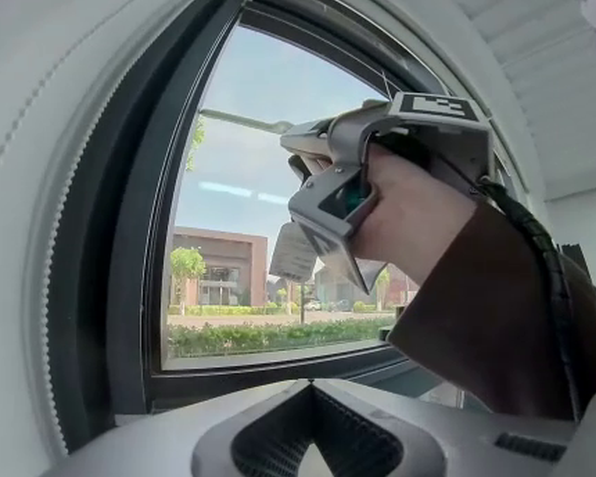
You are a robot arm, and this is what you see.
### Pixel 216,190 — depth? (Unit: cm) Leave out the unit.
29.2

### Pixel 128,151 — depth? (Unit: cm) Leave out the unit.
15.8

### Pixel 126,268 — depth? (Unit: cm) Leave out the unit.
14.5

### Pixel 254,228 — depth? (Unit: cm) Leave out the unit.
29.9

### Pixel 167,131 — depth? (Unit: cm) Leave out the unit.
20.3

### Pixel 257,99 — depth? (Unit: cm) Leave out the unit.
39.0

